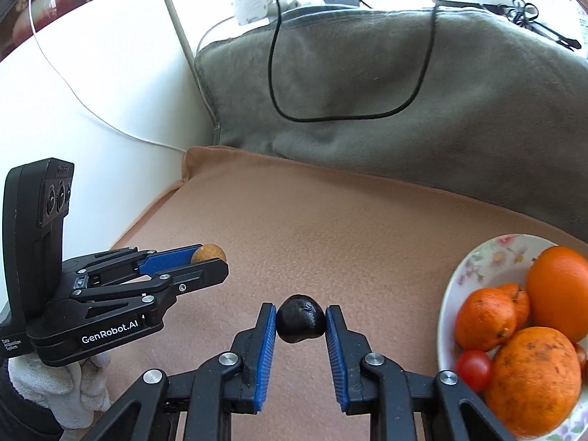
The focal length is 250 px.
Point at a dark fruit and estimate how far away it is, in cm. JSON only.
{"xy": [299, 317], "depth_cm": 11.3}
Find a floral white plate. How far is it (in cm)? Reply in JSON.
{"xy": [503, 260], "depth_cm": 14.8}
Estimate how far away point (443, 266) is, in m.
0.184
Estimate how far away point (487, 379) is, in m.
0.089
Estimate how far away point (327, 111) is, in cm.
23.3
